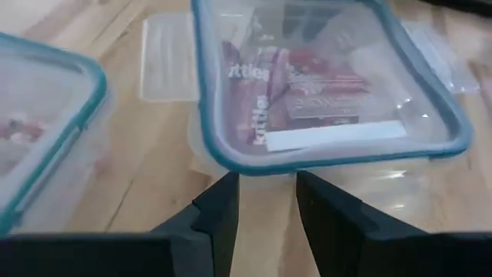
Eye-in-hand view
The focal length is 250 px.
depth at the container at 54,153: 12.3 centimeters.
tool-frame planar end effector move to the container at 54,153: 10.7 centimeters to the left, 0.8 centimeters up.
